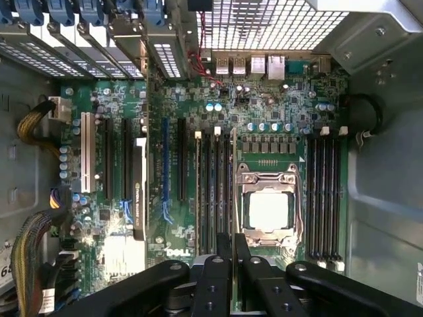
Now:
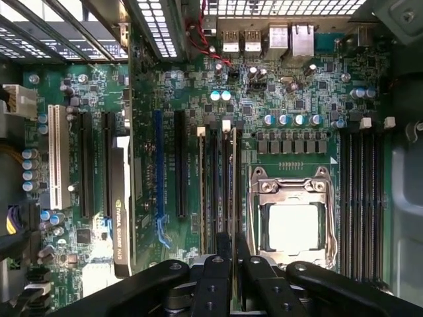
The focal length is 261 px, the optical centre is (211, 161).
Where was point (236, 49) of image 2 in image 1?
[226, 72]
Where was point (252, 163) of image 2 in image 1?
[238, 160]
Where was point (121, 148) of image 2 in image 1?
[140, 147]
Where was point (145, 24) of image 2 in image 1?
[158, 58]
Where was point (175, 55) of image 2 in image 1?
[179, 75]
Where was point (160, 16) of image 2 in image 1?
[169, 54]
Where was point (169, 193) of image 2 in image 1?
[172, 182]
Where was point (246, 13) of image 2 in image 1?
[233, 47]
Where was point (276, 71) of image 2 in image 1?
[258, 88]
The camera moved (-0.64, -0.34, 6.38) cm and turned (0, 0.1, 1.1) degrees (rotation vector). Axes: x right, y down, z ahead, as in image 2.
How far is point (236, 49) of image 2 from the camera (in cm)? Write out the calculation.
Same point in image 1: (226, 72)
Lens distortion: small
Without the rotation = (226, 72) rotated by (0, -0.1, -1.1) degrees = (224, 72)
Disparity in y = 72 - 49 = 23 px
Pixels from centre = 72 - 161 = -89 px
Depth = (focal length · move down - pixels from centre · move ahead) / disparity = (261 · (-0.34) - (-89) · 6.38) / 23 = (-88.74 - (-567.82)) / 23 = 479.08 / 23 = 20.8 cm
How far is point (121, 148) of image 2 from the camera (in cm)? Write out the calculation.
Same point in image 1: (140, 147)
Lens distortion: small
Without the rotation = (140, 147) rotated by (0, -0.1, -1.1) degrees = (139, 148)
Disparity in x = 139 - 121 = 18 px
Pixels from centre = 139 - 211 = -72 px
Depth = (focal length · move right - pixels from centre · move ahead) / disparity = (261 · (-0.64) - (-72) · 6.38) / 18 = (-167.04 - (-459.36)) / 18 = 292.32 / 18 = 16.2 cm
